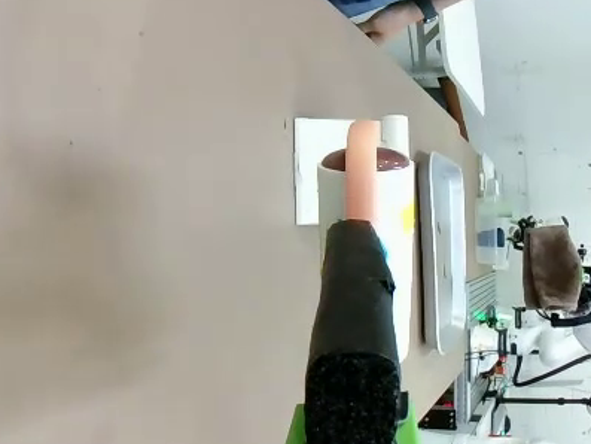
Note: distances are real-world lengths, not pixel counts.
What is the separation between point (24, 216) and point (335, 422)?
21.3 cm

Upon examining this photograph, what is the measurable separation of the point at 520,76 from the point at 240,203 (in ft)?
13.535

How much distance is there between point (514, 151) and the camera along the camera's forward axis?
155.08 inches

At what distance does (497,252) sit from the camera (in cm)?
251.9

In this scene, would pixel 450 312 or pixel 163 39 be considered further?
pixel 450 312

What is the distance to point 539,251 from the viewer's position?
93.4 centimetres

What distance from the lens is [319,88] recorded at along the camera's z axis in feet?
1.874

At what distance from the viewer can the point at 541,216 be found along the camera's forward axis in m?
3.819

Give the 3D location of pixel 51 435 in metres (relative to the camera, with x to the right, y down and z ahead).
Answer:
(-0.132, 0.110, 0.250)

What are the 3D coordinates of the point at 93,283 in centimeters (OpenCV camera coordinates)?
(-11.6, 3.3, 29.0)

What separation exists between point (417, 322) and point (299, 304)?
0.430 metres

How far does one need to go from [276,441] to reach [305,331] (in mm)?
114

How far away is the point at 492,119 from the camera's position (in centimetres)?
403.8

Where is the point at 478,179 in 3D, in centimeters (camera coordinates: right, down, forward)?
(91.2, -22.6, 258.6)

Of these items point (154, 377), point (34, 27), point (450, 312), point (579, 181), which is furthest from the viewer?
point (579, 181)

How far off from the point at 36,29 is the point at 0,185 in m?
0.088

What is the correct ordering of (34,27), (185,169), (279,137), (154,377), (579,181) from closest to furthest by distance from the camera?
(34,27) → (154,377) → (185,169) → (279,137) → (579,181)

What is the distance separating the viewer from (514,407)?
3.772 m

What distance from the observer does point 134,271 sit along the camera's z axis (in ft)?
1.054

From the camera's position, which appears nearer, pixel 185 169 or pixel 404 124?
pixel 185 169

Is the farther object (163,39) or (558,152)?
(558,152)

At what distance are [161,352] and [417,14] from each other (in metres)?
0.785

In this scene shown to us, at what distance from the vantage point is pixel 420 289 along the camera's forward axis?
89.7 cm
